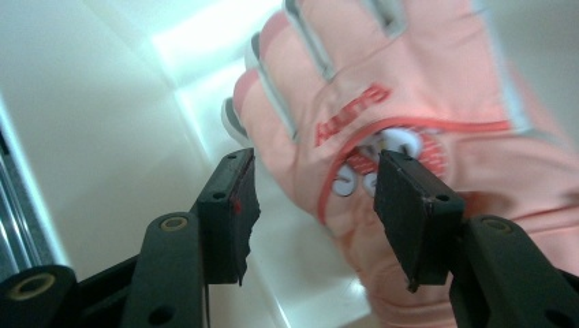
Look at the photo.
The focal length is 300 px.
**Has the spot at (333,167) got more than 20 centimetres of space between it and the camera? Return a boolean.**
false

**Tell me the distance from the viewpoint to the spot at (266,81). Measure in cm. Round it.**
14

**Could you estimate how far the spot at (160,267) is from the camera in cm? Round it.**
6

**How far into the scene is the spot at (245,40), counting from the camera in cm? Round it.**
21

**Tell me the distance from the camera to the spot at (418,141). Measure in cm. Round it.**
9

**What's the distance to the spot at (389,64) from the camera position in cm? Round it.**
10

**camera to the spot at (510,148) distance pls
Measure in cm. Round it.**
9

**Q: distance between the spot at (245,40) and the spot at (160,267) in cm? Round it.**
19

